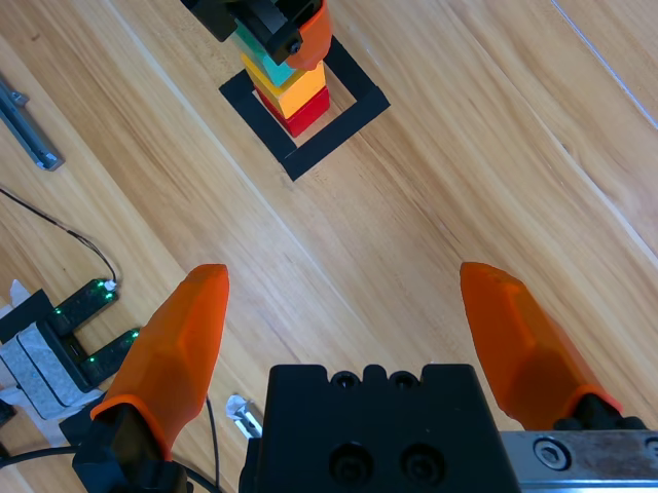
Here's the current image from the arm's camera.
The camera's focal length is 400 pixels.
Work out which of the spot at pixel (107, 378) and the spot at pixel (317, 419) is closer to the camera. the spot at pixel (317, 419)
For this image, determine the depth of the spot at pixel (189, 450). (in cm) 34.0 cm
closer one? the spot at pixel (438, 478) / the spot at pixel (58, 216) the spot at pixel (438, 478)
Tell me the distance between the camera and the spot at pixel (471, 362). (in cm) 32.9 cm
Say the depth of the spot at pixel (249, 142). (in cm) 33.7 cm
